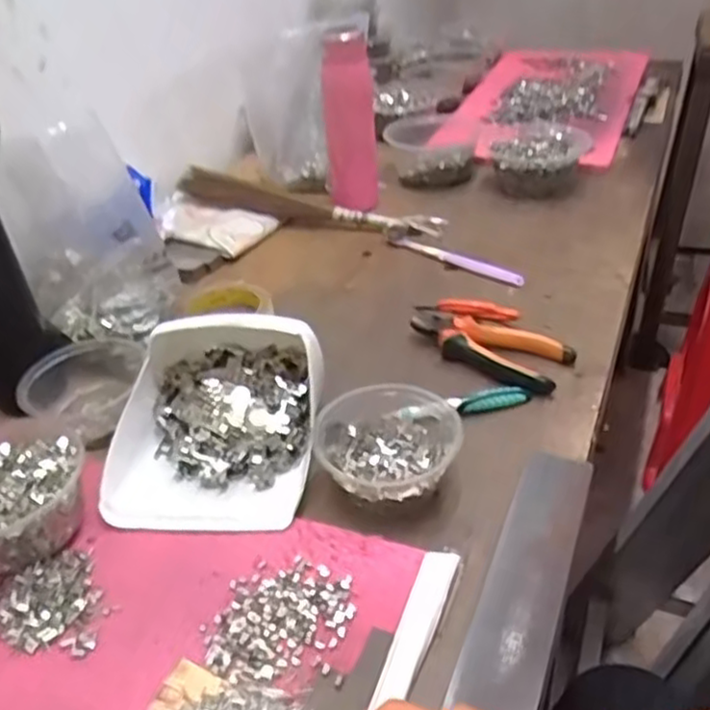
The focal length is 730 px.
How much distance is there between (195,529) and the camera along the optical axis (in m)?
0.519

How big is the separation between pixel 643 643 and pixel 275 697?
91.7 centimetres

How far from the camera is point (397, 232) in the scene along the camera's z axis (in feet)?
2.858

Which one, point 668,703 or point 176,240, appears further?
point 176,240

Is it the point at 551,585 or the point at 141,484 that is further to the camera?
the point at 141,484

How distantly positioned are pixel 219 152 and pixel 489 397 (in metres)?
0.622

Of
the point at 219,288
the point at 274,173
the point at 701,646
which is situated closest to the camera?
the point at 701,646

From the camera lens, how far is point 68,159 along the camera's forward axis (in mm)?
636

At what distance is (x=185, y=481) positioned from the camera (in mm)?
553

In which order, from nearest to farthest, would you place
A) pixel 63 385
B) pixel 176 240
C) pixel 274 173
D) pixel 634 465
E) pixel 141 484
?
1. pixel 141 484
2. pixel 63 385
3. pixel 176 240
4. pixel 274 173
5. pixel 634 465

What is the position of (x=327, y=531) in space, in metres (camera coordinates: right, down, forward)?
(-0.019, 0.123, 0.506)

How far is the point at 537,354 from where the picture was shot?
0.666 meters

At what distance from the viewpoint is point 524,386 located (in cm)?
62.2

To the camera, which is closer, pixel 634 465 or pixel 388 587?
pixel 388 587

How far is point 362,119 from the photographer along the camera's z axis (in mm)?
894

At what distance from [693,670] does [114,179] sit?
664mm

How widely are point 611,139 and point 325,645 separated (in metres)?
0.845

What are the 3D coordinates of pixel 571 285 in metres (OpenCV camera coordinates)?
(0.228, -0.073, 0.765)

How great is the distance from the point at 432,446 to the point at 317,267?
35.2 cm

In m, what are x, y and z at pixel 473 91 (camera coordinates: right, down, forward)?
(0.220, -0.487, 1.346)

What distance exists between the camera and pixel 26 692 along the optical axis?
1.399 ft

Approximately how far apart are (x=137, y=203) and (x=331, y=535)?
0.370m

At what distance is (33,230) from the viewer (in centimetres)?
66.0
